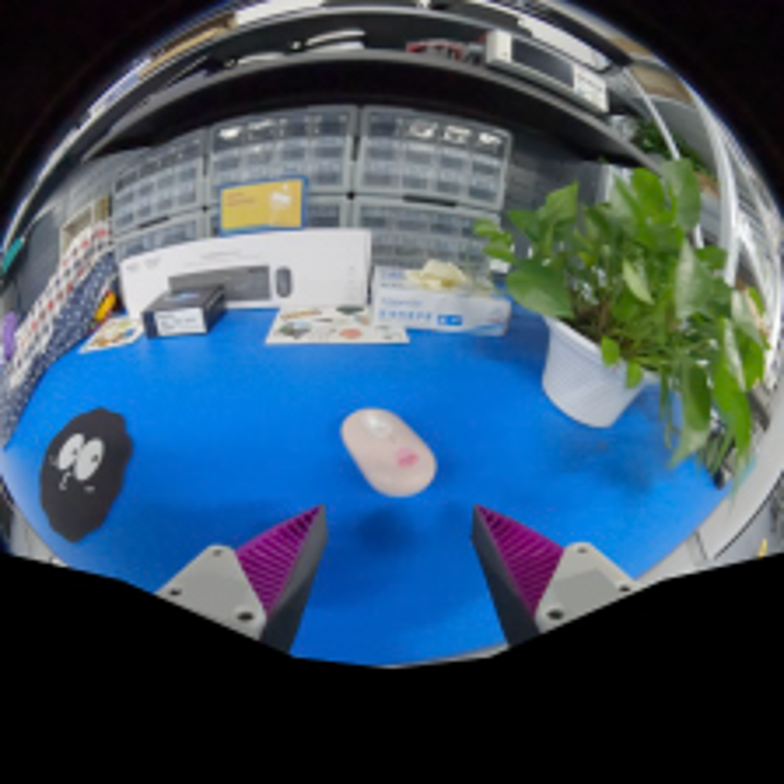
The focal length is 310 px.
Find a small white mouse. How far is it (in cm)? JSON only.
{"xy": [386, 453], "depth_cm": 24.4}
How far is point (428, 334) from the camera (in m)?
0.48
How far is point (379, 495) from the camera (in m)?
0.24
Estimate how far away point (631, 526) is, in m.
0.21
